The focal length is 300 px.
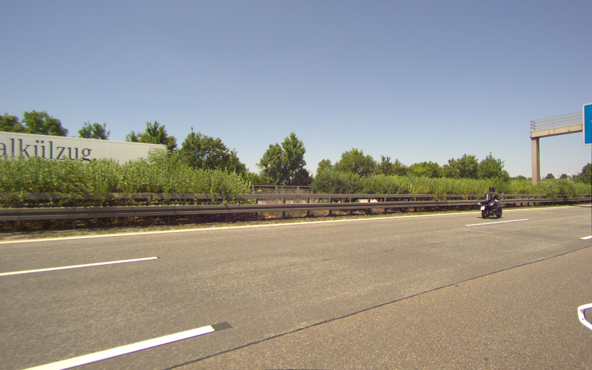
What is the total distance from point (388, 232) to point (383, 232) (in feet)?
1.25

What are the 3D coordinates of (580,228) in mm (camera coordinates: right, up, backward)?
(10467, -1463, -11249)

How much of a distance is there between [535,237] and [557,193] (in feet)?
98.1

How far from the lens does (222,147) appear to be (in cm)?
3303

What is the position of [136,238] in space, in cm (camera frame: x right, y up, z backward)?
(-410, -124, -768)

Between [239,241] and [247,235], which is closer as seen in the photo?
[239,241]

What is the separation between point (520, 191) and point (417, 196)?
1323 centimetres

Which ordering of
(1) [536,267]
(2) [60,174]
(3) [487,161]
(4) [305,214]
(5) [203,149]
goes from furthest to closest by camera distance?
(3) [487,161] → (5) [203,149] → (4) [305,214] → (2) [60,174] → (1) [536,267]

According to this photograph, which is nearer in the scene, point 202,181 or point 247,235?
point 247,235

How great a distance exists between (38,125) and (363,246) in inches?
1261

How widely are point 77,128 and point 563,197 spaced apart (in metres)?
49.1

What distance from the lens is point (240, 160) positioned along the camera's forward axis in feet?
116

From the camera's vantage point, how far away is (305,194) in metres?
14.2

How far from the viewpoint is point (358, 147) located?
47751 millimetres

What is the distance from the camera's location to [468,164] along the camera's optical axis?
61014 mm

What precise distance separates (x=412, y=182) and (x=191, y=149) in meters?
15.4

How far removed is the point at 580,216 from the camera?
51.4ft

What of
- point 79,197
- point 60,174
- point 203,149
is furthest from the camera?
point 203,149

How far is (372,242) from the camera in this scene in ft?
25.9

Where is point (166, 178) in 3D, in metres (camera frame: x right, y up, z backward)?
(-4.66, 0.28, -10.76)

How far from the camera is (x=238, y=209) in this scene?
12875 mm

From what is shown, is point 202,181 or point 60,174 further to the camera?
point 202,181

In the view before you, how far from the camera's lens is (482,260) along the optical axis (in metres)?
6.25
